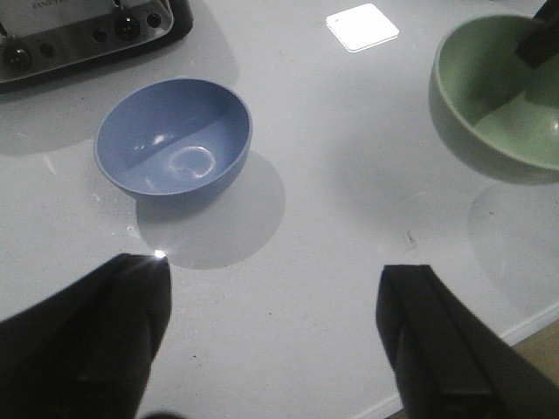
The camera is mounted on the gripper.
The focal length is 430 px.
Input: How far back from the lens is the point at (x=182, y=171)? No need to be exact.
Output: About 41cm
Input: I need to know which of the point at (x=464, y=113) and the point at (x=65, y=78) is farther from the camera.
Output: The point at (x=65, y=78)
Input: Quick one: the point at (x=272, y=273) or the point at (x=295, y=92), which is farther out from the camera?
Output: The point at (x=295, y=92)
